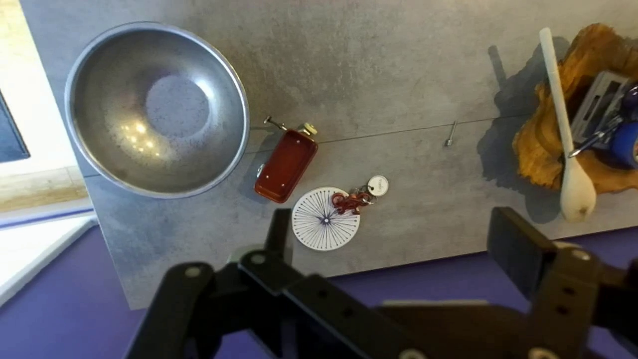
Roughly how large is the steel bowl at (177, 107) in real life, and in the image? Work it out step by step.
True span ~ 19.9 cm
Edges: (110, 179), (205, 41)
Apparent span = sqrt((205 - 110)**2 + (179 - 41)**2) = 168 px
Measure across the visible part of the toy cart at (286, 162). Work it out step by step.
True span ~ 10.5 cm
Edges: (280, 203), (292, 128)
Apparent span = sqrt((292 - 280)**2 + (203 - 128)**2) = 76 px
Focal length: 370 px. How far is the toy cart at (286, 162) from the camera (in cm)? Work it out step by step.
Depth = focal length * true span / apparent span = 370 * 10.5 / 76 = 51.1 cm
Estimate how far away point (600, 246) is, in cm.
61.4
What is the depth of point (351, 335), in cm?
7.7
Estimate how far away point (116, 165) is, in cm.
44.8
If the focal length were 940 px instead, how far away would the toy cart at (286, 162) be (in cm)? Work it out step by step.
Depth = focal length * true span / apparent span = 940 * 10.5 / 76 = 129.9 cm
